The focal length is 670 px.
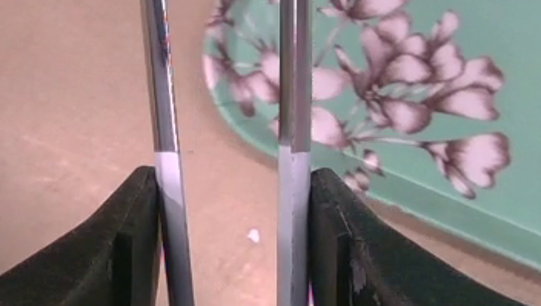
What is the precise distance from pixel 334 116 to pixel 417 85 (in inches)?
1.45

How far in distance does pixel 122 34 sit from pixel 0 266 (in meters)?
0.126

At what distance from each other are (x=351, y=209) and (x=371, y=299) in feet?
0.119

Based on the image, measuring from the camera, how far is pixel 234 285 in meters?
0.303

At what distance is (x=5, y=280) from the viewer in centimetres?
8.5

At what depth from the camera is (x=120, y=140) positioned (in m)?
0.302

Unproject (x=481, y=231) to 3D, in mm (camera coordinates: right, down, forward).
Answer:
(88, 32, 283)

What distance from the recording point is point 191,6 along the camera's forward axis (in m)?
0.291

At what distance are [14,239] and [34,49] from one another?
90 mm

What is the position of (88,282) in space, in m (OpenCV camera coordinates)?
(-0.023, 0.016, 0.083)

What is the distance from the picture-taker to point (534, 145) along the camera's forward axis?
0.277m

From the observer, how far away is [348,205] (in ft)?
0.388

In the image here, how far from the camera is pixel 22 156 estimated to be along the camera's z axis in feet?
1.012

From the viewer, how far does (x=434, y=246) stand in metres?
0.290

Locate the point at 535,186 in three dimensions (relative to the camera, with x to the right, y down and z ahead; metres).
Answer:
(0.109, 0.013, 0.279)

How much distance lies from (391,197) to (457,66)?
61mm

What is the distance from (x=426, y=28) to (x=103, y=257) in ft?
0.704

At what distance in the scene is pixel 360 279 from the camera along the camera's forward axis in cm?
8.8
